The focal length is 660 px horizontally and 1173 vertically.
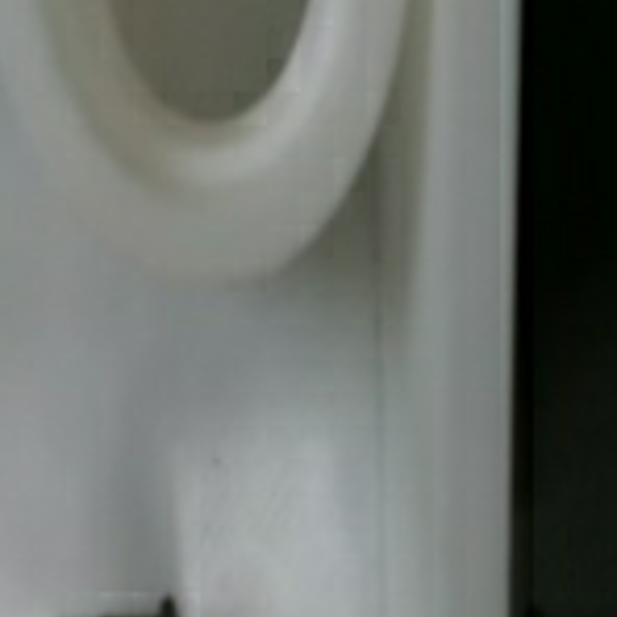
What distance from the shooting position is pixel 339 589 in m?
0.10

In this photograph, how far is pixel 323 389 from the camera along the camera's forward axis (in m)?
0.09

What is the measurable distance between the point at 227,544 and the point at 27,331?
0.03 m

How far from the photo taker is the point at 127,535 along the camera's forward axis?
91 millimetres

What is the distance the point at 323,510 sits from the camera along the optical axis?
0.308ft

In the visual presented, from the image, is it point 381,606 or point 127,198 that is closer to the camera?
point 127,198

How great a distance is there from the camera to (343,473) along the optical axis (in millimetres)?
93

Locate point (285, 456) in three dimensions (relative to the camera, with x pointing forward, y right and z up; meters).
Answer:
(0.092, -0.003, -0.012)

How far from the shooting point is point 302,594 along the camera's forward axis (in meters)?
0.10

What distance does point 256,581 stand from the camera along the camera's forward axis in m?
0.09

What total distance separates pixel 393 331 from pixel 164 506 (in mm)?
34

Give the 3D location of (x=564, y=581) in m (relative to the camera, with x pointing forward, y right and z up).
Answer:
(0.102, 0.040, -0.024)

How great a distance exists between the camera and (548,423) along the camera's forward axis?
0.320 ft

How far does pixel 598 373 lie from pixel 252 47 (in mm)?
57

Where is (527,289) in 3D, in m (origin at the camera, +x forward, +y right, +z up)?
(0.094, 0.031, 0.001)

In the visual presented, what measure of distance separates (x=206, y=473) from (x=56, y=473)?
0.02 m

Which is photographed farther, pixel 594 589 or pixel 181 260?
pixel 594 589

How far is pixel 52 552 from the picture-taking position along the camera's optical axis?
90 mm

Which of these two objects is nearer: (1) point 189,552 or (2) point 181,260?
(2) point 181,260

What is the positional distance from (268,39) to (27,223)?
0.03 metres
